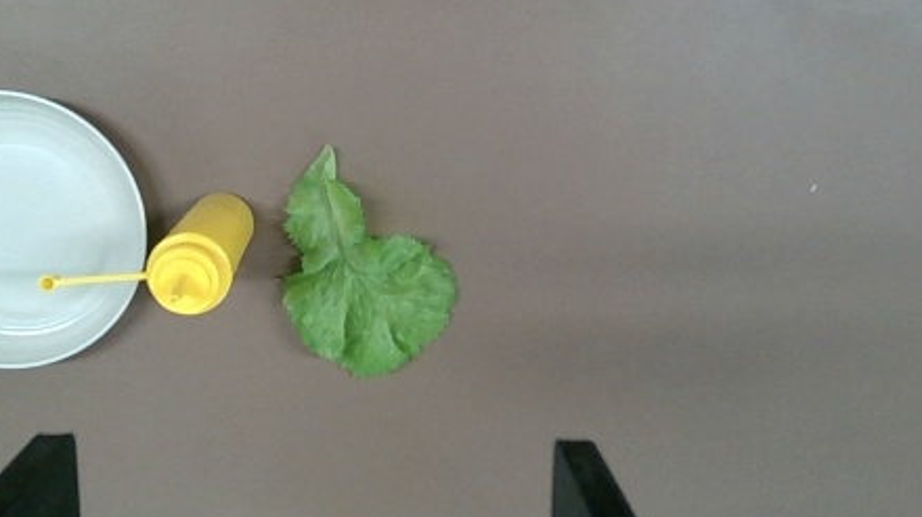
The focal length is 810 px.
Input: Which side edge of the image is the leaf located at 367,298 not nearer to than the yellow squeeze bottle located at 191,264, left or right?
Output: left
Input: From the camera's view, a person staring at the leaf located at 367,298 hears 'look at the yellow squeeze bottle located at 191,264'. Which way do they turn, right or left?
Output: left
